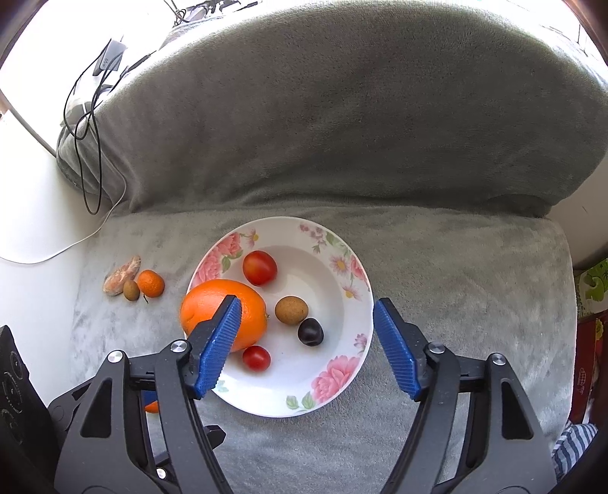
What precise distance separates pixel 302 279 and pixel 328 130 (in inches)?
5.30

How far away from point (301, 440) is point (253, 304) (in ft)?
0.458

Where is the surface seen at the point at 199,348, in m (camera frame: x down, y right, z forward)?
(0.041, -0.040, 0.075)

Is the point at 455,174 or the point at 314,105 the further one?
the point at 455,174

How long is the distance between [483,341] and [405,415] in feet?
0.313

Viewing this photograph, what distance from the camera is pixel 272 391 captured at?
166mm

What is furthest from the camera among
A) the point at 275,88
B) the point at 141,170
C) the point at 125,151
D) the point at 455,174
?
the point at 141,170

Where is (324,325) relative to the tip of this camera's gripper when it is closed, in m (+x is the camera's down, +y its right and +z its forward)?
(0.037, 0.015, 0.062)

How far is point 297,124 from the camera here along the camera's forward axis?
18.0 centimetres

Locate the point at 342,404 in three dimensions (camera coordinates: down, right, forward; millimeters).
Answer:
(142, 32, 163)

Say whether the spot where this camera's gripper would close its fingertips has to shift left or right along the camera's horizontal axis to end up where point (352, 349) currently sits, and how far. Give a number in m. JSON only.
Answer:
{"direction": "right", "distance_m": 0.034}

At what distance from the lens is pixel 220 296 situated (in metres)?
0.167

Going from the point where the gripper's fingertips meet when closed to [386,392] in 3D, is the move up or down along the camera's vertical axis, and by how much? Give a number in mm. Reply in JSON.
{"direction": "down", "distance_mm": 93}

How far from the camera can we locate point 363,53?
110 mm

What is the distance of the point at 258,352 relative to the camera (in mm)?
180

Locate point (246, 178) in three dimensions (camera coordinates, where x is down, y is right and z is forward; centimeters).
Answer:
(-7.3, -7.0, 26.3)

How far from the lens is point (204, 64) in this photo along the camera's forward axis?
12.8cm

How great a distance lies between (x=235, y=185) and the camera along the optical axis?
0.280 m

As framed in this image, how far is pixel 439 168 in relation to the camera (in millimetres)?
183

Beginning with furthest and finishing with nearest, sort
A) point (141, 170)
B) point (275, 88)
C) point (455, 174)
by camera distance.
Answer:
1. point (141, 170)
2. point (455, 174)
3. point (275, 88)

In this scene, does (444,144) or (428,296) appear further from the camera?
(428,296)

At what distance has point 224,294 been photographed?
16.9 centimetres

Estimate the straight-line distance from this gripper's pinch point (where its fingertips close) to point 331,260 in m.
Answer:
0.075

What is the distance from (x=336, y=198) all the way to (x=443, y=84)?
16.4 cm

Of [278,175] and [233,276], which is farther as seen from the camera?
[278,175]

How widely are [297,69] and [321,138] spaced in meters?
0.068

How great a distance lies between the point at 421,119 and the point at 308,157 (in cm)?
11.0
